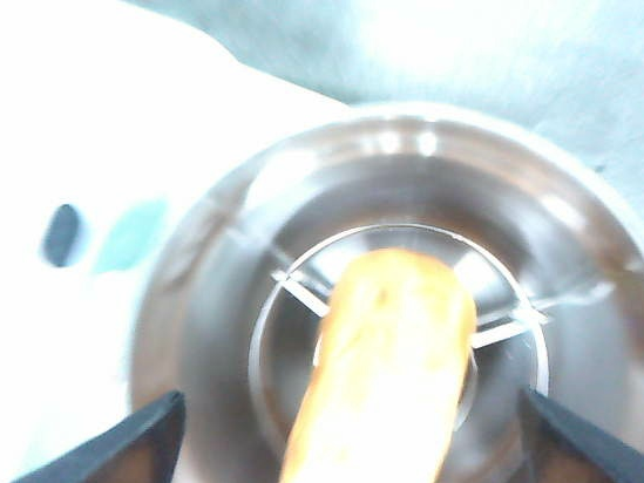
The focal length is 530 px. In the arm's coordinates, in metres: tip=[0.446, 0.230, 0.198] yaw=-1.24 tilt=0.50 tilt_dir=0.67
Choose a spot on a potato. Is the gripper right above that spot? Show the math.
Potato: pixel (378, 393)
Spot straight below the gripper: (370, 393)
Error right in the image ≈ 0.002 m
Error up in the image ≈ 0.000 m
Image right, in the arm's axes = (cos(yaw), sin(yaw)) = (cos(-1.24), sin(-1.24)) = (0.325, -0.946)
Image up, in the arm's axes = (-sin(yaw), cos(yaw)) = (0.946, 0.325)
Move = error right × image right + error up × image up = 0.002 × (0.325, -0.946) + 0.000 × (0.946, 0.325) = (0.001, -0.002) m
New position = tip + move = (0.446, 0.230) + (0.001, -0.002) = (0.447, 0.228) m
Distance to move = √(0.001² + (-0.002)²) = 0.002 m
Lined up (within 0.02 m)? 0.002 < 0.02, so yes
